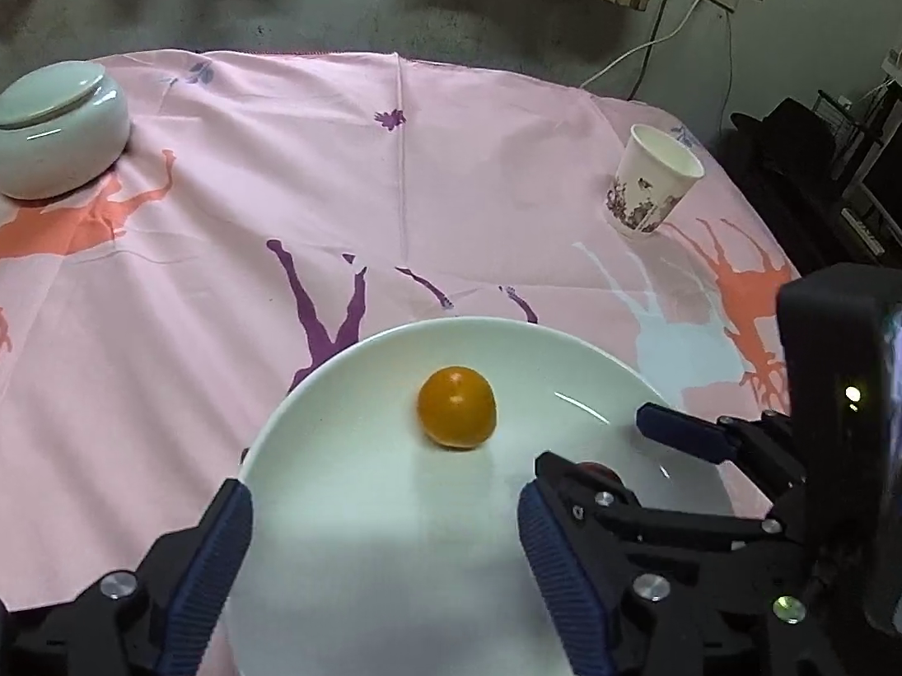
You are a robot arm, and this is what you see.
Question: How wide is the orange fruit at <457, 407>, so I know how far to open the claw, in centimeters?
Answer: 3.8 centimeters

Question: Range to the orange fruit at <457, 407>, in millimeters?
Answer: 234 millimeters

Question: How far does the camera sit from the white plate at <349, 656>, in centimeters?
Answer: 18.7 centimeters

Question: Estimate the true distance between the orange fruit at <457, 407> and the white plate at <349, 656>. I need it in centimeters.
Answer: 12.3 centimeters

